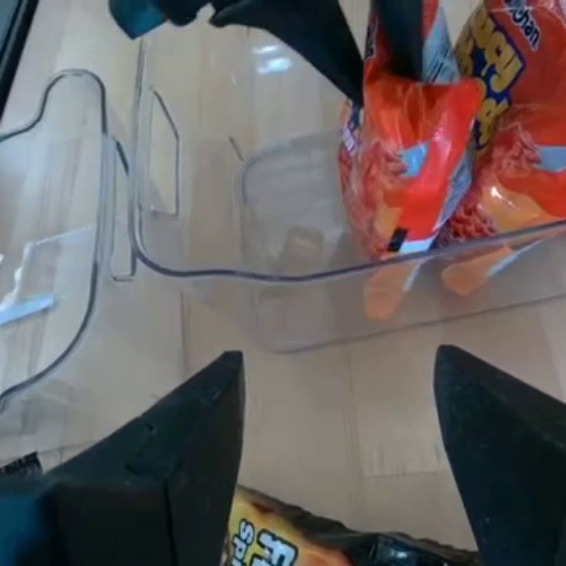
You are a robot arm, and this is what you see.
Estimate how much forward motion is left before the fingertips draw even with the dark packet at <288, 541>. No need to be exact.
around 4 centimeters
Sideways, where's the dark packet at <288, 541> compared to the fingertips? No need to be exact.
left: 1 centimeter
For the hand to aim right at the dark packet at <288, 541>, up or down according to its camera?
down
